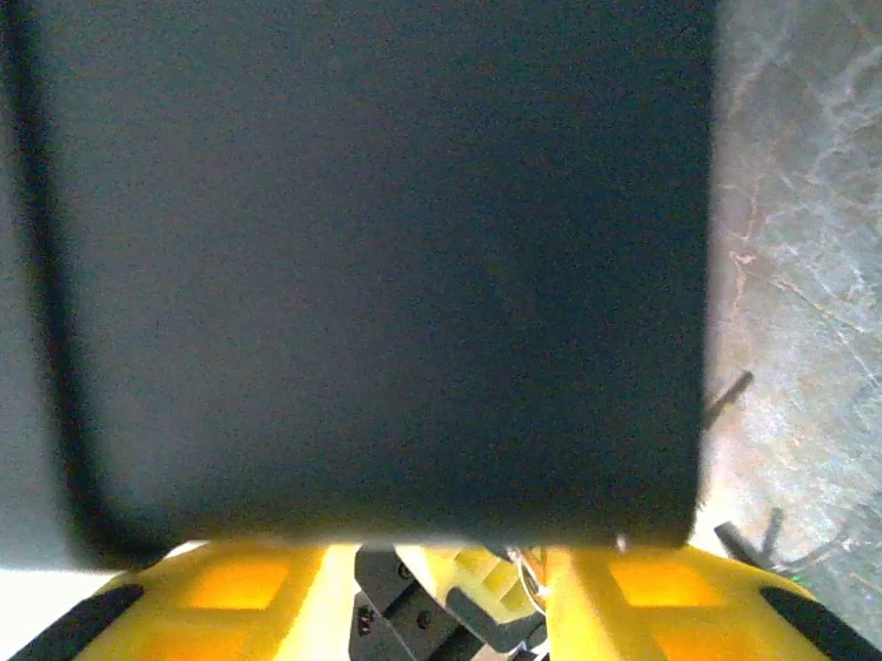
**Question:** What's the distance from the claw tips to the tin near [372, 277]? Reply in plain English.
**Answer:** The gap between the jaw tips and the tin near [372, 277] is about 5.8 centimeters.

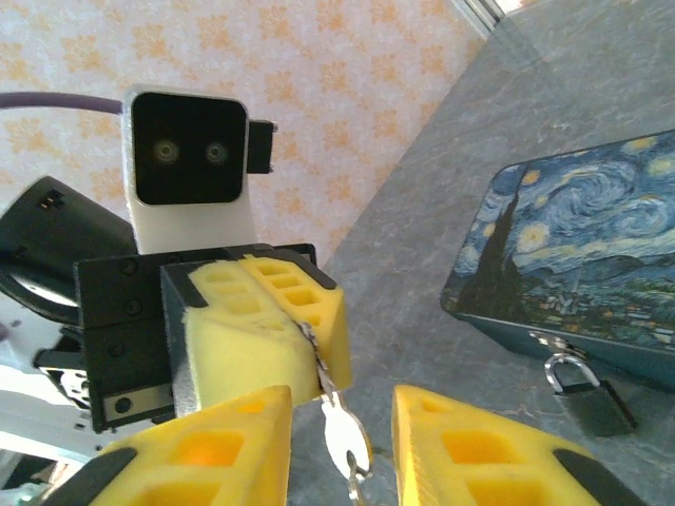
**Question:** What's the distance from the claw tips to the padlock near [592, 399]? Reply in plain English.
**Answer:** The gap between the jaw tips and the padlock near [592, 399] is about 20.2 centimeters.

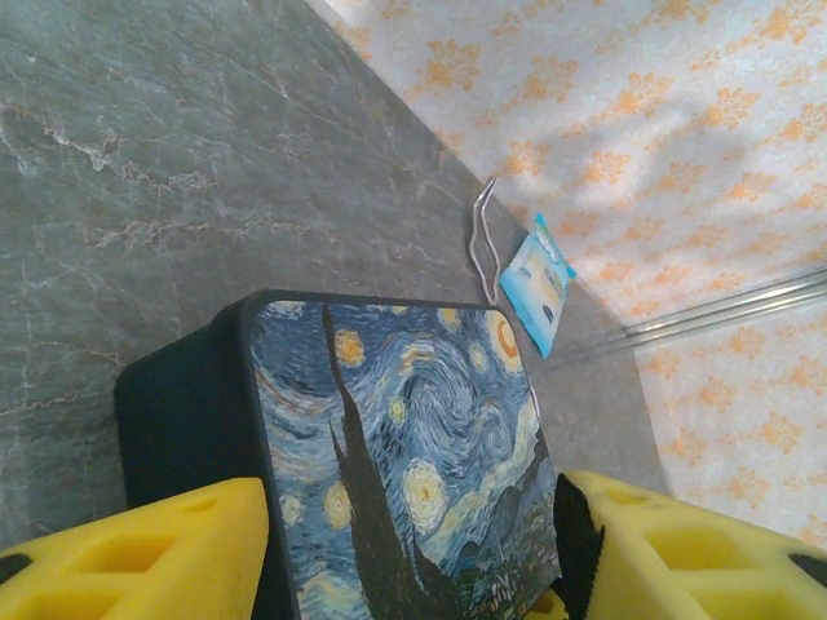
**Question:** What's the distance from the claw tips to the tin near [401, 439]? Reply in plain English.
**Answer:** The gap between the jaw tips and the tin near [401, 439] is about 7.3 centimeters.

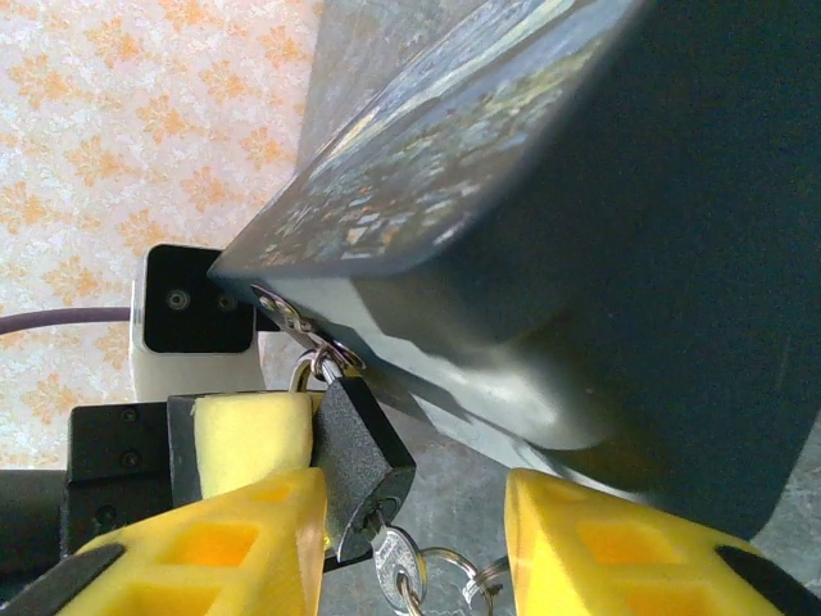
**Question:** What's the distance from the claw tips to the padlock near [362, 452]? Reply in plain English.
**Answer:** The gap between the jaw tips and the padlock near [362, 452] is about 2.1 centimeters.

